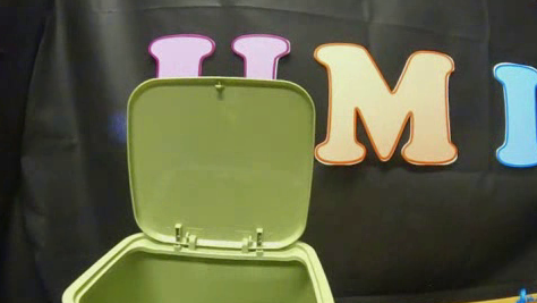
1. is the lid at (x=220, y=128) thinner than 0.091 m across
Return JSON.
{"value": false}
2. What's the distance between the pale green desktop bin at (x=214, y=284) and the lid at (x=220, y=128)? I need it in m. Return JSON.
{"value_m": 0.189}
